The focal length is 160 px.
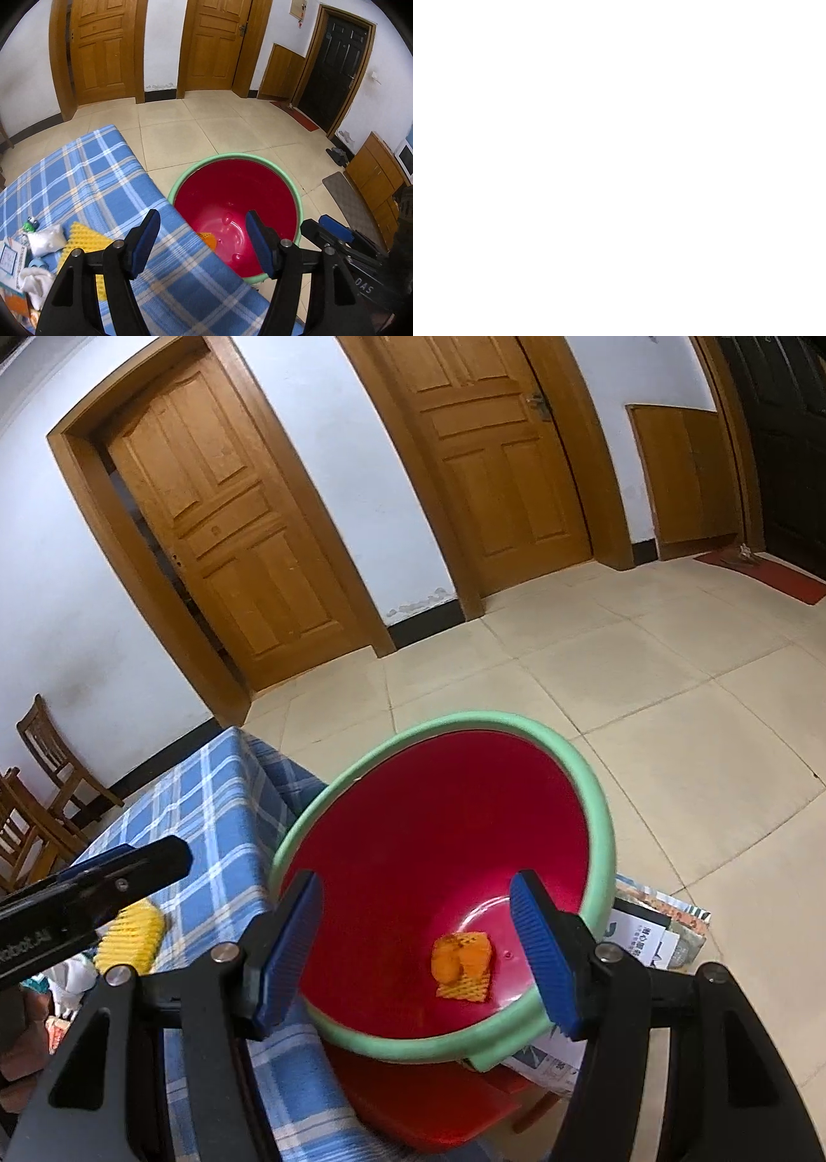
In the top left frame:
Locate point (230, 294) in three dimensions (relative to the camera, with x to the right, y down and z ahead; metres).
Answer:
(0.029, 0.140, 0.138)

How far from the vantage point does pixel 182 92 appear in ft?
5.362

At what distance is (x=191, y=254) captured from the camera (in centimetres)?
16.7

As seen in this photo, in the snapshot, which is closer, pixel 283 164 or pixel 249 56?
pixel 283 164

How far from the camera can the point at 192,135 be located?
1.244m

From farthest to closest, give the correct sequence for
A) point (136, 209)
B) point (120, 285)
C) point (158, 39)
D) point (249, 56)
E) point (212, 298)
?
point (249, 56)
point (158, 39)
point (136, 209)
point (212, 298)
point (120, 285)

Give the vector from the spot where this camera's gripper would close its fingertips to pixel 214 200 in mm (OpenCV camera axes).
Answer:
(27, 49, 307)

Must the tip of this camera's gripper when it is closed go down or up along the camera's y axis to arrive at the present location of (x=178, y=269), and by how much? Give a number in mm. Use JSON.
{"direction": "down", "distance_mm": 76}

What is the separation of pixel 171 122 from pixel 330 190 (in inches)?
59.80

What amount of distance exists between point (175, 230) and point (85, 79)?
2.019 meters

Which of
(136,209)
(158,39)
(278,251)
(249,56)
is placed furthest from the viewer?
(249,56)

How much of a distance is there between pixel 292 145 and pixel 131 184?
5.127 feet

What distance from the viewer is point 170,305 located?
0.123 meters

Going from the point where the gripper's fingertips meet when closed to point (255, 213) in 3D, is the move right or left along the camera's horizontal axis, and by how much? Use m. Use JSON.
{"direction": "right", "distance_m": 0.037}

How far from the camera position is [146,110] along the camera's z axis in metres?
1.424

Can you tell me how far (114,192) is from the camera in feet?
0.670

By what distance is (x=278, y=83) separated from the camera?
192.7 cm

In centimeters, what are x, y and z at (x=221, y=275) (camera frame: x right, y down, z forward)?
(1.9, 12.0, 15.4)

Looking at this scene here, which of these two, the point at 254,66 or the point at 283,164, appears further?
the point at 254,66

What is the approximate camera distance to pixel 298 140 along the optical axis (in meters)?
1.485

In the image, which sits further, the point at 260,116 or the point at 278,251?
the point at 260,116

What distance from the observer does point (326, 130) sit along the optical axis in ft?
6.065

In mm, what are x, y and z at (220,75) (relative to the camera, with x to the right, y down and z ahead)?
(209, -1296, 1859)

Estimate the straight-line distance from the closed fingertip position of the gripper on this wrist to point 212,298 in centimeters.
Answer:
10.7

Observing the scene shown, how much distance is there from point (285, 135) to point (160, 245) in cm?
167.7

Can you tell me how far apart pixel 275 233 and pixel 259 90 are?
2.350 m

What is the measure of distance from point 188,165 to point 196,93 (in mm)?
1219
